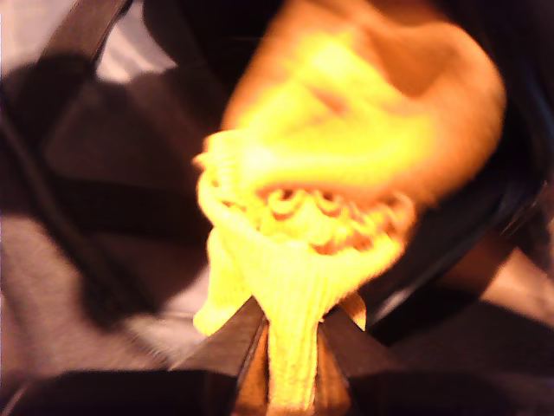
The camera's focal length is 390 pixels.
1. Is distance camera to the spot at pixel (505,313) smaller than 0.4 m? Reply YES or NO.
YES.
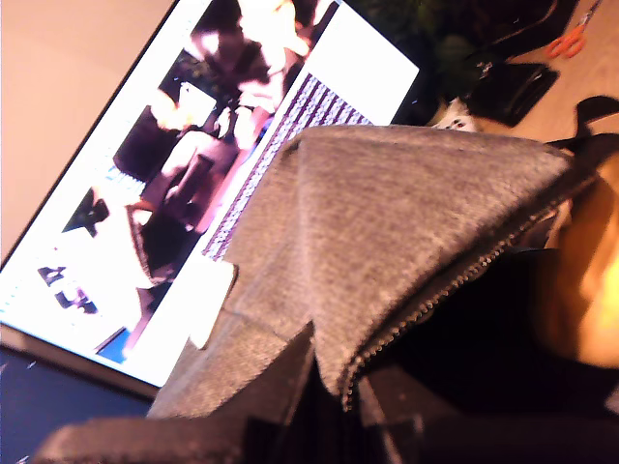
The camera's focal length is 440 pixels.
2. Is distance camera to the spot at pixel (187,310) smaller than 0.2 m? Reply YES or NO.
NO.
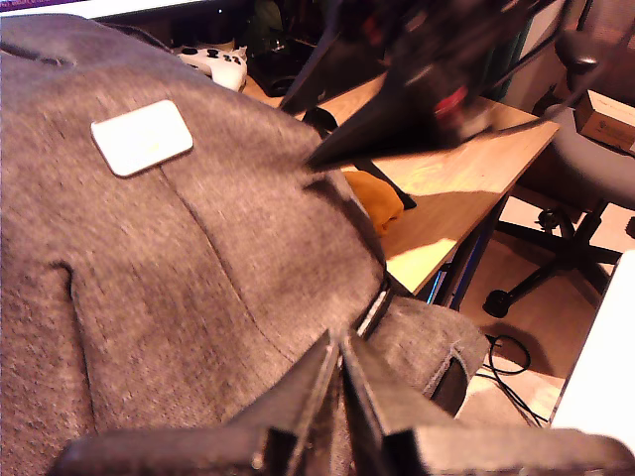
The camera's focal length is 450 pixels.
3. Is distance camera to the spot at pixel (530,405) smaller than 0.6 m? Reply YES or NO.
NO.
